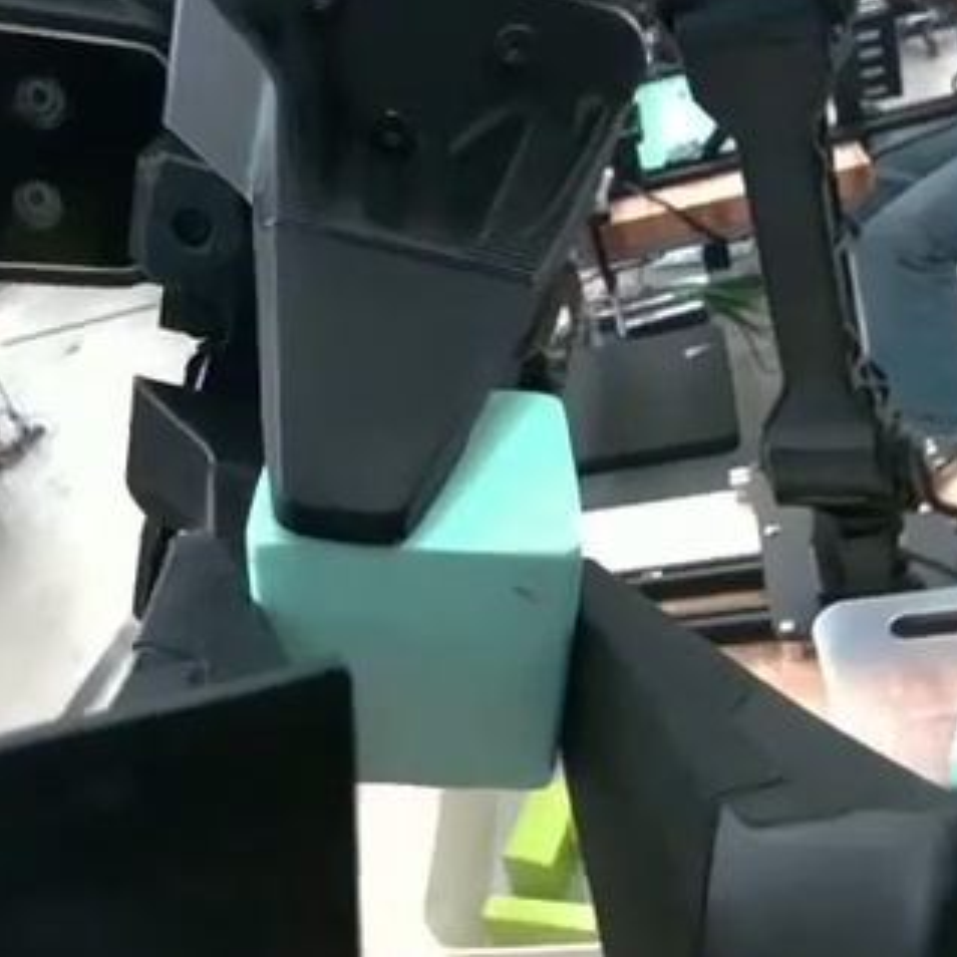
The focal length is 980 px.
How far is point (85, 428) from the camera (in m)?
4.111
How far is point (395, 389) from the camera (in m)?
0.095
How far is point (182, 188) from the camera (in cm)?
16.1
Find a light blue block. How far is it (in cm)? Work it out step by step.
Location: (419, 606)
Endpoints: (251, 589), (576, 589)
Apparent size = 576 - 251 = 325 px
Real size ≈ 2.9 cm
Distance = focal length * real size / apparent size = 980 * 2.9 / 325 = 8.7 cm
